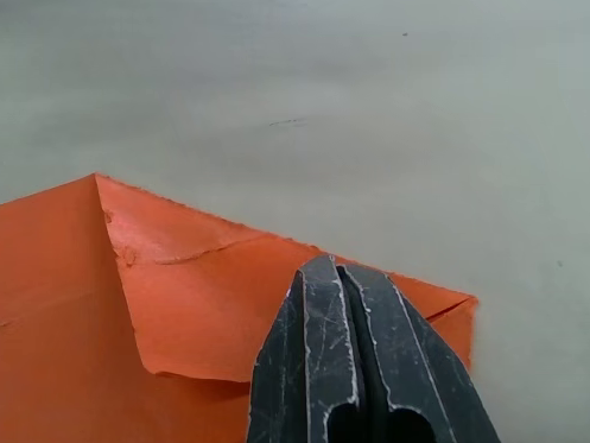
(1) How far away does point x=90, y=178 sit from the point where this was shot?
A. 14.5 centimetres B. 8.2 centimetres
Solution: A. 14.5 centimetres
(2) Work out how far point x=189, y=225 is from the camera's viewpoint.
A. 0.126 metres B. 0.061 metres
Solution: A. 0.126 metres
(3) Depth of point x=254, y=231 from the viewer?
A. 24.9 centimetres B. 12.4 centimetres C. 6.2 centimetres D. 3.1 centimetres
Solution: B. 12.4 centimetres
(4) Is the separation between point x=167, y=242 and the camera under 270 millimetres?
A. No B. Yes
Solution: B. Yes
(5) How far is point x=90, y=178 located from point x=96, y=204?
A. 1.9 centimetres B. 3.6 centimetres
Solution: A. 1.9 centimetres
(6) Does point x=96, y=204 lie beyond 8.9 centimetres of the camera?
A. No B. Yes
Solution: B. Yes
